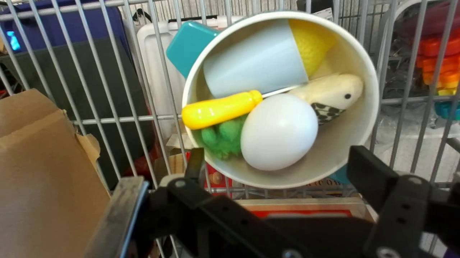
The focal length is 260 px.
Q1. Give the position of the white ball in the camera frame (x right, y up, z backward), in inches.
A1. (1.2, 0.0, -6.1)

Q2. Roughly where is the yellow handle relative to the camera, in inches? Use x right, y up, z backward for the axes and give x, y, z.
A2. (-0.5, 0.4, -6.5)

